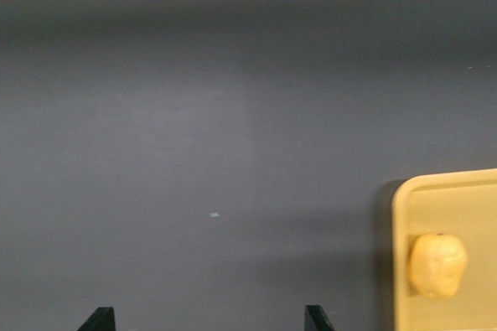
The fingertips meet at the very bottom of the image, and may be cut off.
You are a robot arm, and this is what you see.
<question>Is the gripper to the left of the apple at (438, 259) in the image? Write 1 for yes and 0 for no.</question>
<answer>1</answer>
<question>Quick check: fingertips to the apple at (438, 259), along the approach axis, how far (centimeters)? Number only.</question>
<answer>24.2</answer>
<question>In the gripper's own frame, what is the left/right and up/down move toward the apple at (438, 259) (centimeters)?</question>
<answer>27.2 right / 2.8 down</answer>
